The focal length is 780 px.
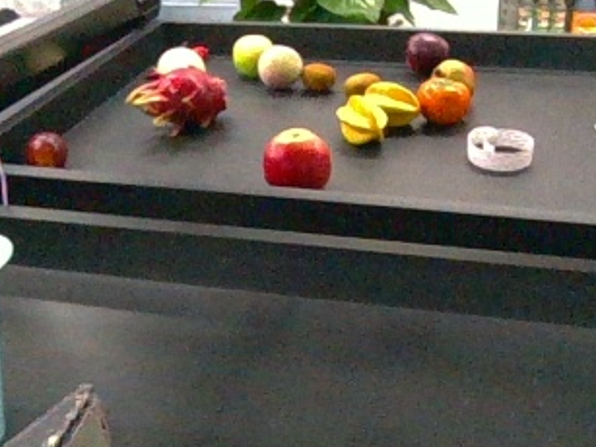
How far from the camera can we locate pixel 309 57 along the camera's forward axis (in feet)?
5.095

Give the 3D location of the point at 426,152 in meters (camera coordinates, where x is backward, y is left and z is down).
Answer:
(-1.145, -0.192, -0.105)

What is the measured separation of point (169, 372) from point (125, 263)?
0.189 m

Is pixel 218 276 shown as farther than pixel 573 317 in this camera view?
Yes

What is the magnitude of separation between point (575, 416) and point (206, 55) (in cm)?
110.7

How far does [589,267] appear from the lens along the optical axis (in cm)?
75.8

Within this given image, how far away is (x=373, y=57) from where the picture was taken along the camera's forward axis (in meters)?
1.526

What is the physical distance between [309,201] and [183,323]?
20.5cm

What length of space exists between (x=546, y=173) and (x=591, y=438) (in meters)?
0.506

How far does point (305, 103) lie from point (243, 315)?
592mm

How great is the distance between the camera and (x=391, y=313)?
81.4 cm

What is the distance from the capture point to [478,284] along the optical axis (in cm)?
78.5

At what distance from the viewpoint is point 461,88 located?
1230 mm

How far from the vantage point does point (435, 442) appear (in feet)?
2.152

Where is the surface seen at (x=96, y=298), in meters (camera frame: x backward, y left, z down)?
(-0.859, 0.220, 0.082)

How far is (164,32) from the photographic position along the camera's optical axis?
62.22 inches

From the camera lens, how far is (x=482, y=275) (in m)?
0.779

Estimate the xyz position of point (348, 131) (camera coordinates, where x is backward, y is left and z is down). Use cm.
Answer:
(-118.3, -7.8, -14.1)

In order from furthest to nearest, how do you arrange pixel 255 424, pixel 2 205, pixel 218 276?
pixel 2 205
pixel 218 276
pixel 255 424

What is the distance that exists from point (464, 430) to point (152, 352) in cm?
31.3

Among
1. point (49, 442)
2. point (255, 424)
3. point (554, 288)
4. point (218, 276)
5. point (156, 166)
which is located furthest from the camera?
point (156, 166)

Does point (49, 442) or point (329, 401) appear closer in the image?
point (49, 442)

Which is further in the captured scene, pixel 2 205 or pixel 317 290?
pixel 2 205
